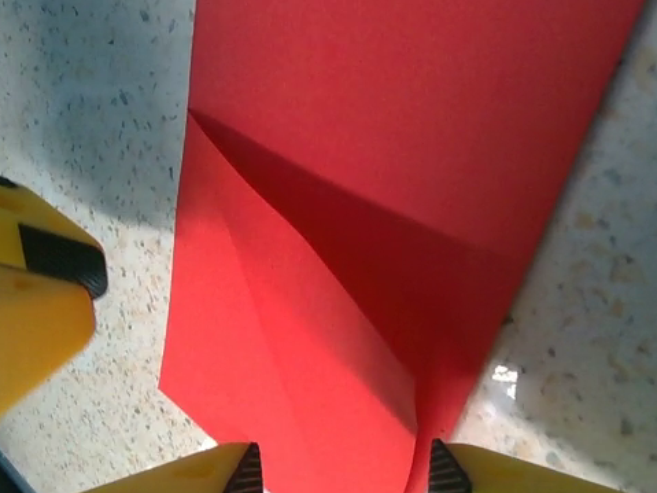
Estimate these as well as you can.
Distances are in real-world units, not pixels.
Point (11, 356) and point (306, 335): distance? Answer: 64 millimetres
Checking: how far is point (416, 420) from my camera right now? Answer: 116 millimetres
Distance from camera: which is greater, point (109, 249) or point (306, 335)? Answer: Point (109, 249)
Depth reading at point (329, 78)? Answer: 112 millimetres
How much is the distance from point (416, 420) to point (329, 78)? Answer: 75 millimetres
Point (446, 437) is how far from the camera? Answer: 112 millimetres
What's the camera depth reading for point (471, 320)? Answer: 102 millimetres
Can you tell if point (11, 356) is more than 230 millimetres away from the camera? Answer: No
